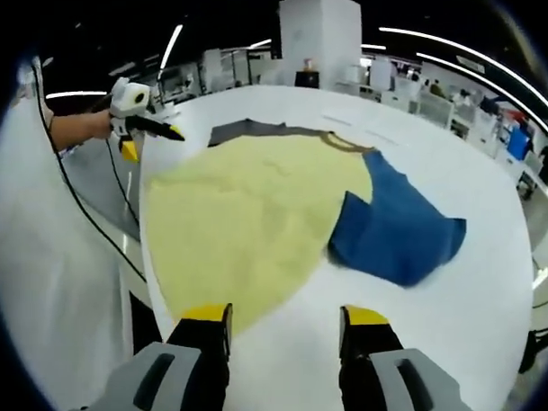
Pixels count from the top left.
Operator: I want to know how far the spot at pixel 299,242 is from the camera. (Unit: centimeters) Answer in JSON.
Robot: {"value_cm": 19.1}
Operator: How distant is the spot at pixel 229,76 from the spot at pixel 151,222 in centimeters? Answer in JSON.
Robot: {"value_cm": 609.5}
Operator: please estimate depth for the spot at pixel 229,76
(Unit: centimeters) Answer in JSON.
Robot: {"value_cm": 472.1}
Operator: Does the camera see the spot at pixel 312,192 from a shorter distance than the spot at pixel 312,240? Answer in JSON.
Robot: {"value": false}
